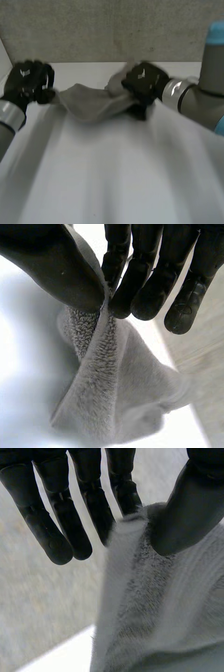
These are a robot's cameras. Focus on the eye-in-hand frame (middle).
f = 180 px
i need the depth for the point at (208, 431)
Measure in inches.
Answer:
Approximately 20.3 inches
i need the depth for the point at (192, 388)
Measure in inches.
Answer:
Approximately 22.5 inches
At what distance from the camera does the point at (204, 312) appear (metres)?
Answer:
Approximately 0.592 metres
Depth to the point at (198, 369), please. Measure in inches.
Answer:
Approximately 22.5 inches
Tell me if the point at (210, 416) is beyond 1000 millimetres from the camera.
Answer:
No
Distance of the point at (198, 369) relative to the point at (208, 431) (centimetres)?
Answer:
Approximately 18.0 centimetres
